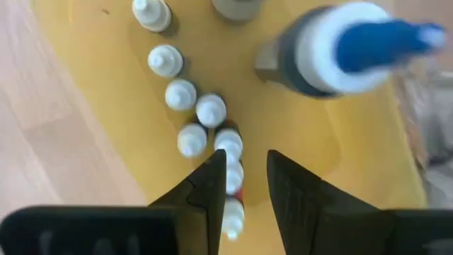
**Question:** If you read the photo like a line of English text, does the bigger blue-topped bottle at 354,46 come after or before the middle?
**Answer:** After

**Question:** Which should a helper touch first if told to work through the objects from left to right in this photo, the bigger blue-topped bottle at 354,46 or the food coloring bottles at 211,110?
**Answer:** The food coloring bottles

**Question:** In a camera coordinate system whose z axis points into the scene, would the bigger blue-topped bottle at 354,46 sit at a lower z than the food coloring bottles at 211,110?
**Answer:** Yes

